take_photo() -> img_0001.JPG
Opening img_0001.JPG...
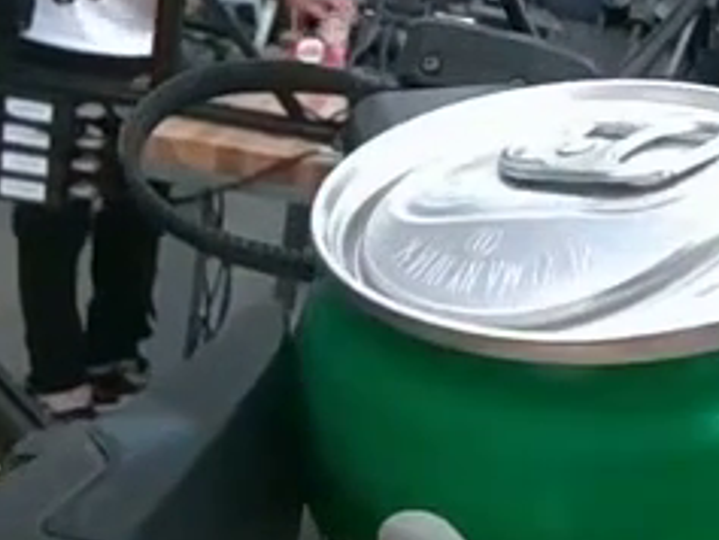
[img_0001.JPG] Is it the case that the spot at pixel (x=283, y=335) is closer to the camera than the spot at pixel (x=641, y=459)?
no

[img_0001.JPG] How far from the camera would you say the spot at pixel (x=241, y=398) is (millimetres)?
84 millimetres

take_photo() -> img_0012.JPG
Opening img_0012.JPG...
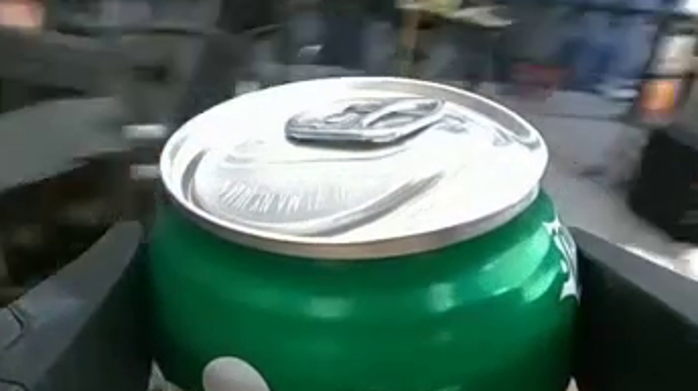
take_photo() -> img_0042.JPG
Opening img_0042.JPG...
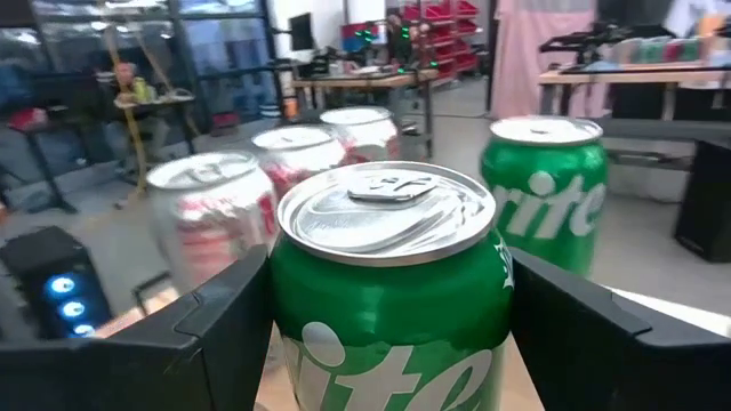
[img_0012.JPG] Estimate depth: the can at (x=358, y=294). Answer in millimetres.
74 millimetres

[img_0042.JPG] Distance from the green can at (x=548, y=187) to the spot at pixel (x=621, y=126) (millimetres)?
2608 millimetres

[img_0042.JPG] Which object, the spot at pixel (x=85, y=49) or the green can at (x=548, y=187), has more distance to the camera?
the spot at pixel (x=85, y=49)

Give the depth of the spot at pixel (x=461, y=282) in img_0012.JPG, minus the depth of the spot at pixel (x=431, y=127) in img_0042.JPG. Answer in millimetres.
-3439 millimetres

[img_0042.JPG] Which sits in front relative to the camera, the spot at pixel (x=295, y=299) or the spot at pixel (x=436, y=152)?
the spot at pixel (x=295, y=299)

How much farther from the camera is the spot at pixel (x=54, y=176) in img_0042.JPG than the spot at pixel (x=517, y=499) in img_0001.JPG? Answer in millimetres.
3401 millimetres

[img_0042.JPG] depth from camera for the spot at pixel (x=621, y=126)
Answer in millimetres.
2261 millimetres

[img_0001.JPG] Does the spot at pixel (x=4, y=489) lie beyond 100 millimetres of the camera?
no

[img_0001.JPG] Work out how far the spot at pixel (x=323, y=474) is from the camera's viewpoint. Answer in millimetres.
90 millimetres

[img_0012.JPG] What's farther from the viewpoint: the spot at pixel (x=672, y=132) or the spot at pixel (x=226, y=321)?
the spot at pixel (x=672, y=132)

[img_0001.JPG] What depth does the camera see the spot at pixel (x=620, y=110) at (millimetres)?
95 millimetres

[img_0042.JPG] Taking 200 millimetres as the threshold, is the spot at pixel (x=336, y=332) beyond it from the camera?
no

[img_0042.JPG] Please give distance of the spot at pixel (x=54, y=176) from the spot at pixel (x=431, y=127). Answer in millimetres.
3603 millimetres

